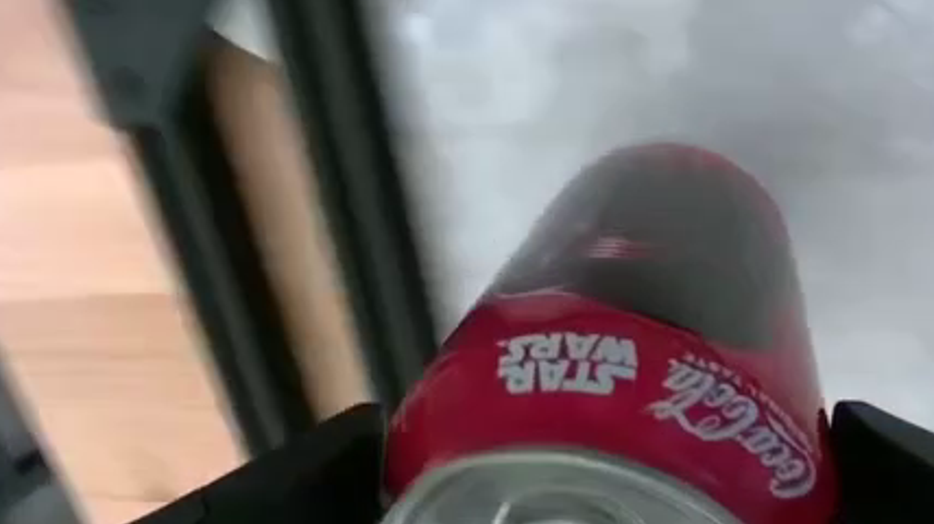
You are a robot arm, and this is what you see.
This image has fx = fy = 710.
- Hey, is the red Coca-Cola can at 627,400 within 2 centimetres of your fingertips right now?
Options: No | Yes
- No
